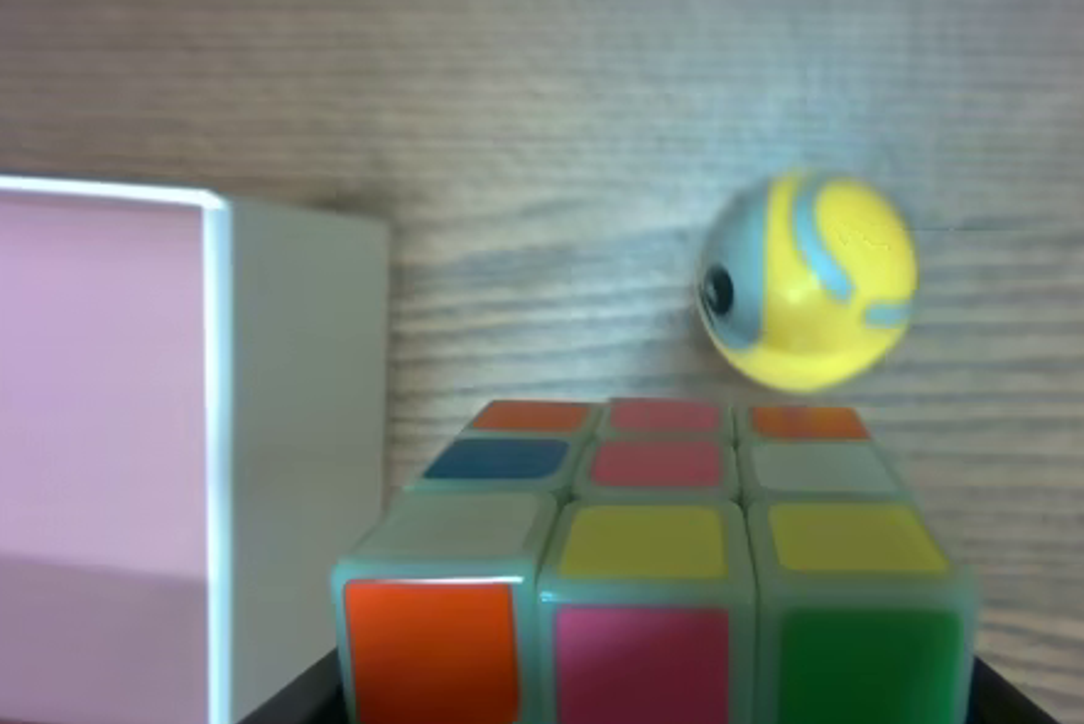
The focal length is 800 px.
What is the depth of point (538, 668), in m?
0.068
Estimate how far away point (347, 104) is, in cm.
25.5
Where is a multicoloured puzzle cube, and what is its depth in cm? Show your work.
Location: (658, 597)
Opposite edges: (337, 608), (974, 608)
Size in the image = 974 - 337 = 637 px
Actual size: about 5.4 cm
Depth = focal length * actual size / size in the image = 800 * 5.4 / 637 = 6.8 cm
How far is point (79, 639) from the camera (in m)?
0.288
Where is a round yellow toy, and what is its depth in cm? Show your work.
Location: (810, 254)
Opposite edges: (700, 282), (916, 282)
Size in the image = 916 - 700 = 216 px
Actual size: about 5.3 cm
Depth = focal length * actual size / size in the image = 800 * 5.3 / 216 = 19.6 cm
